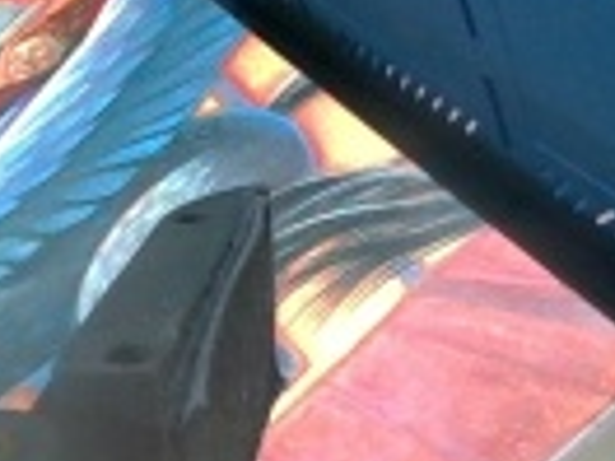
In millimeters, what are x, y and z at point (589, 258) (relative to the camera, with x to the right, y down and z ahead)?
(64, 6, 223)

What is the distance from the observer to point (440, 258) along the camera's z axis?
0.15 m

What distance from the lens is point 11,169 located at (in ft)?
0.67

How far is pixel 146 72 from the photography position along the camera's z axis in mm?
205

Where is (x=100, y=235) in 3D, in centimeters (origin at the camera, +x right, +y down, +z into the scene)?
(-3.6, 0.1, 18.4)

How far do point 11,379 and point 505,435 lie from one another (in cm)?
8.3

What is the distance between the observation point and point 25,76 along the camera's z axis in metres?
0.22

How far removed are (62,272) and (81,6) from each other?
7.1cm

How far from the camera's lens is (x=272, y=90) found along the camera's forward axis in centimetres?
19.0

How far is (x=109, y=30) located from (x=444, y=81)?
74 millimetres

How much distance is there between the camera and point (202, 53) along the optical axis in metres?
0.20

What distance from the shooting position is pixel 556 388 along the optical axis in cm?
13.6

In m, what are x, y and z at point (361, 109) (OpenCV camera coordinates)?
(0.016, -0.034, 0.283)

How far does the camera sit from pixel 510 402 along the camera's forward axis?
13.7 cm

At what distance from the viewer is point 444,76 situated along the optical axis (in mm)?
228

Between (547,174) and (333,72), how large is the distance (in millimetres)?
91
